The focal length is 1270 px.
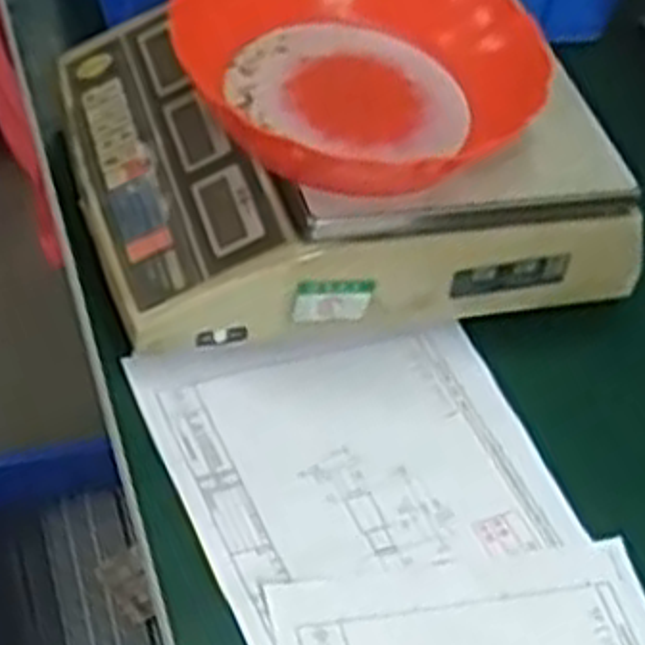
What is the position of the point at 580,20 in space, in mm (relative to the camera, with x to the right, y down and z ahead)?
(196, -229, 1001)

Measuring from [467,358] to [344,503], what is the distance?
133mm

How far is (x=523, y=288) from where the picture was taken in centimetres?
77.0

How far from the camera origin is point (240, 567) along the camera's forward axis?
65.9cm

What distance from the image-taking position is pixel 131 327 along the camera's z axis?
713 mm

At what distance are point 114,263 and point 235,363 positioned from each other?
0.092m

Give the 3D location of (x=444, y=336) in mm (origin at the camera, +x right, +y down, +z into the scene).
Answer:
(74, 9, 781)

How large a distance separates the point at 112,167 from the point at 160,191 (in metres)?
0.040

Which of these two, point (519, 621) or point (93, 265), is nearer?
point (519, 621)

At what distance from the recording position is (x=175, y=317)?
708mm

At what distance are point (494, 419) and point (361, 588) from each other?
146mm

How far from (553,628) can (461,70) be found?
0.330 meters

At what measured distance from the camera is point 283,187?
0.713m

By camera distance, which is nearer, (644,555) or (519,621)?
(519,621)

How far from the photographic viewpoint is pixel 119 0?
0.880m

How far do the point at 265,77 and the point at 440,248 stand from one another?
143mm

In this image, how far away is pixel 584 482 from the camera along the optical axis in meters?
0.819

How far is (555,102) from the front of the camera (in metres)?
0.767

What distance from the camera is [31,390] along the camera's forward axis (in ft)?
4.990

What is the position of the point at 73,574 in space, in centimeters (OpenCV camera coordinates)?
(-27.5, 27.9, 137.9)
